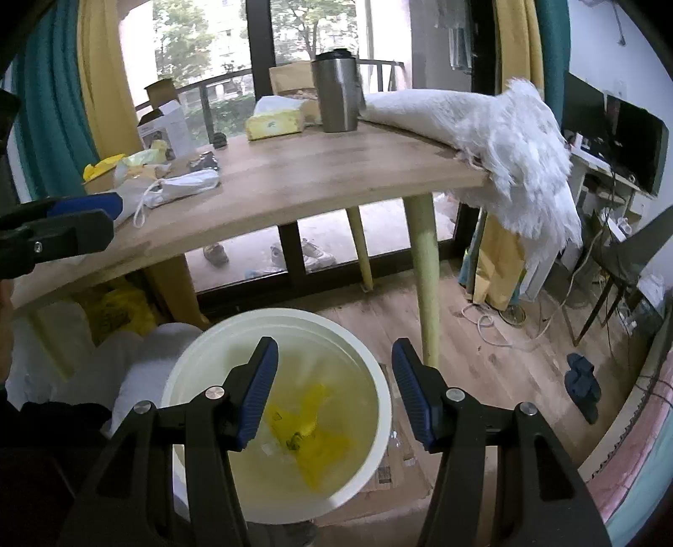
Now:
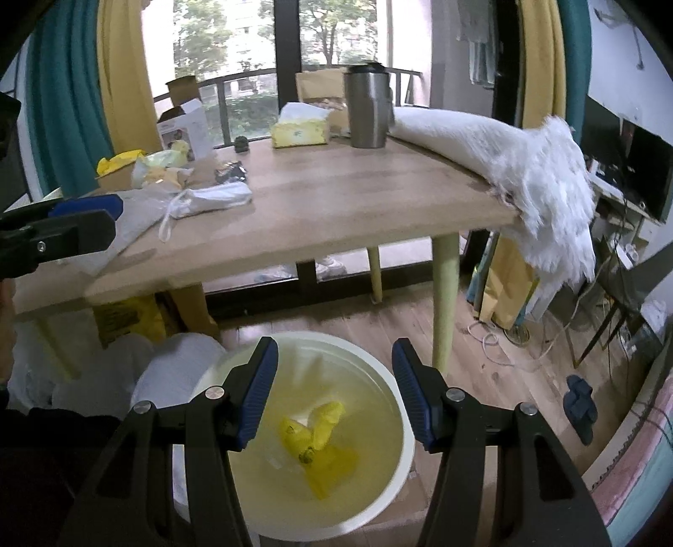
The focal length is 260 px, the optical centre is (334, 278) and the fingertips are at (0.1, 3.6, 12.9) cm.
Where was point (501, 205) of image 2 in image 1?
[468, 168]
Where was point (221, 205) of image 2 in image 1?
[192, 191]
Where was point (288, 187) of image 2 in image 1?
[259, 171]
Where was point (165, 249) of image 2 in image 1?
[139, 233]
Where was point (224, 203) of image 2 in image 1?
[194, 188]
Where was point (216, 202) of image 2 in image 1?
[186, 187]
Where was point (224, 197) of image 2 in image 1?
[193, 182]
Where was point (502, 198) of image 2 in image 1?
[470, 162]
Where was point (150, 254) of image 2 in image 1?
[125, 239]
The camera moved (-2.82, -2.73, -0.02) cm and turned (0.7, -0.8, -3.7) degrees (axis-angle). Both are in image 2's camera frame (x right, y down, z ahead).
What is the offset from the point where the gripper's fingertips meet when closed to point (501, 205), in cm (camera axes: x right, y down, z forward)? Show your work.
Same point in image 1: (468, 168)
Lens distortion: too large to triangulate
Depth ≈ 24.4 cm
Right of the camera ≈ 19.0 cm
Down from the camera ≈ -8.4 cm
From the fingertips = (right, down, depth) - fingertips = (19.0, -8.4, 24.4) - (0.1, 3.6, 12.9) = (18.9, -12.0, 11.5) cm
Between the fingers? no
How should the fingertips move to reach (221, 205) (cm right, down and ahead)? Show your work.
Same point in image 1: (192, 191)
Lens distortion: too large to triangulate
Depth ≈ 25.6 cm
Right of the camera ≈ -12.4 cm
Down from the camera ≈ -8.0 cm
From the fingertips = (right, down, depth) - fingertips = (-12.4, -8.0, 25.6) - (0.1, 3.6, 12.9) = (-12.5, -11.6, 12.7) cm
Between the fingers? no
